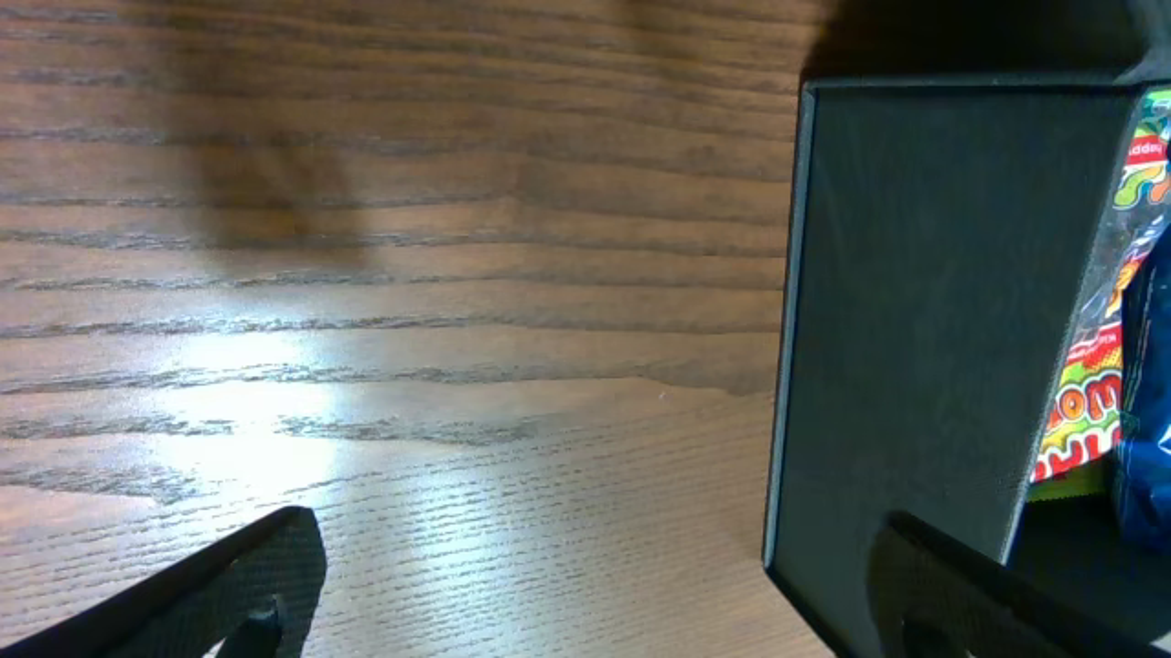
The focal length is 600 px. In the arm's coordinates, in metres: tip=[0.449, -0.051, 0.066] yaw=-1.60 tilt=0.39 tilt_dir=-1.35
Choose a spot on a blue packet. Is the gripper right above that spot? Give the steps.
Blue packet: at (1144, 448)
Where the gripper would land: (483, 362)
Error right in the picture ≈ 0.252 m
Error up in the picture ≈ -0.060 m
Picture right, in the arm's axes = (cos(yaw), sin(yaw)) = (cos(-1.60), sin(-1.60)) = (-0.029, -1.000)
Picture up, in the arm's axes = (-sin(yaw), cos(yaw)) = (1.000, -0.029)
Move = error right × picture right + error up × picture up = 0.252 × (-0.029, -1.000) + (-0.060) × (1.000, -0.029) = (-0.067, -0.250) m
Goal = tip + move = (0.449, -0.051) + (-0.067, -0.250) = (0.382, -0.301) m
Length of the move = √((-0.067)² + (-0.250)²) = 0.259 m
Lined up (within 0.02 m)? 0.259 ≥ 0.02, so no
